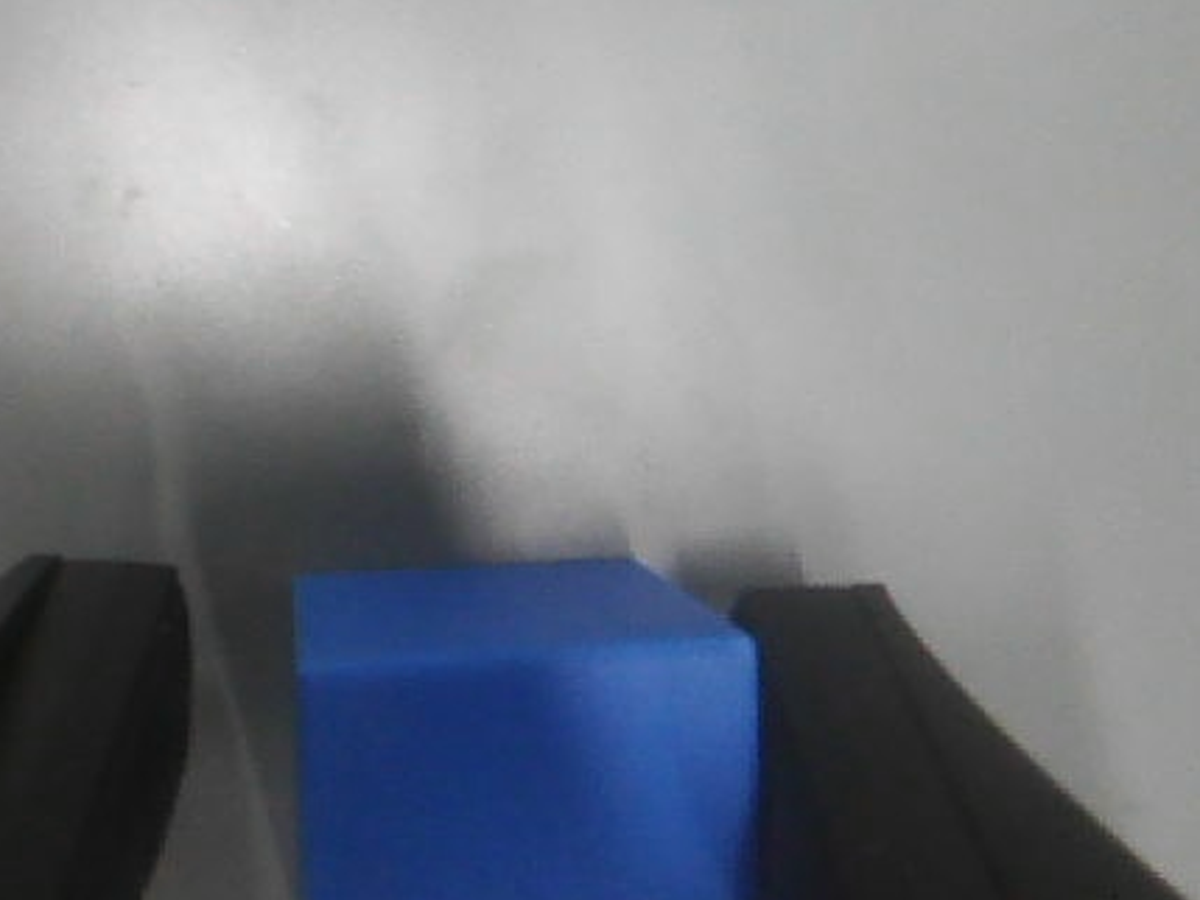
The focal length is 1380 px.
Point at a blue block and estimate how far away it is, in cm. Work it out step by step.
Position in the image: (530, 736)
Edges: (304, 829), (754, 821)
Apparent span = sqrt((754 - 304)^2 + (829 - 821)^2) = 450 px
Real span: about 3.3 cm
Distance = focal length * real span / apparent span = 1380 * 3.3 / 450 = 10.1 cm
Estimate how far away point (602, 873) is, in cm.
10.2
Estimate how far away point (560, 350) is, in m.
0.140
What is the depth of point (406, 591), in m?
0.127
